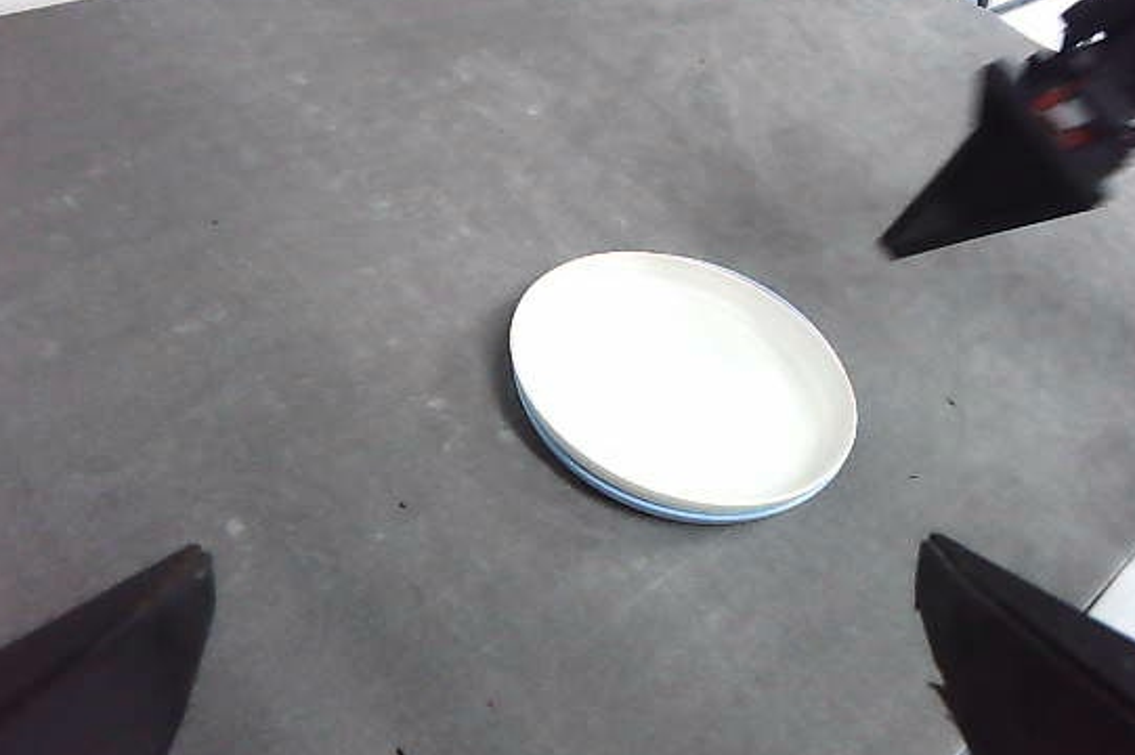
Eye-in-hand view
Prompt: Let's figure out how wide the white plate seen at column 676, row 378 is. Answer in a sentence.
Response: It measures about 0.20 m.

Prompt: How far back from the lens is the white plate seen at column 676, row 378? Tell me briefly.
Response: Depth: 0.56 m.

